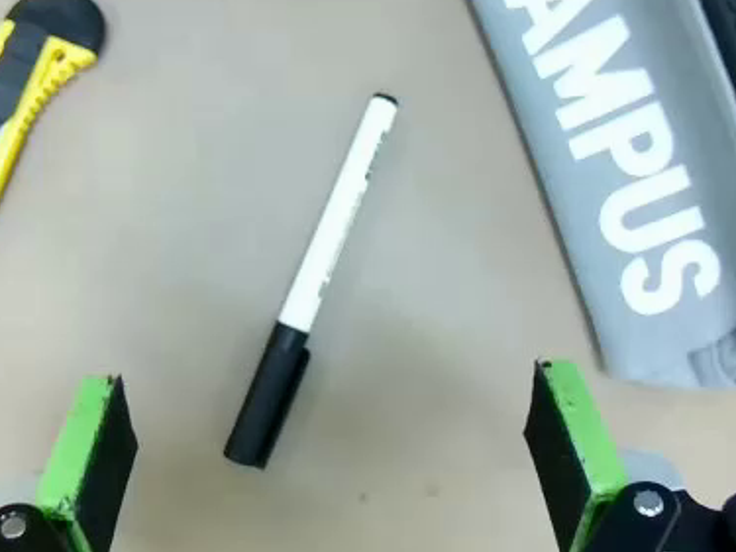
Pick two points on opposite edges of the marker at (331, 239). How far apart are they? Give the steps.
Physical span ~ 13.8 cm
Edge pixels: (242, 464), (389, 96)
Apparent span = sqrt((389 - 242)**2 + (464 - 96)**2) = 396 px
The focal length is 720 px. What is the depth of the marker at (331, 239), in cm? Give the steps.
Distance = focal length * physical span / apparent span = 720 * 13.8 / 396 = 25.1 cm
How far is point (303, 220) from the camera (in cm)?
25.1
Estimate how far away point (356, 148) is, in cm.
25.0
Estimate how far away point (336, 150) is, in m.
0.254
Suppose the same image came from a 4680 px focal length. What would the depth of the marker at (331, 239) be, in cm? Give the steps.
Distance = focal length * physical span / apparent span = 4680 * 13.8 / 396 = 163.1 cm
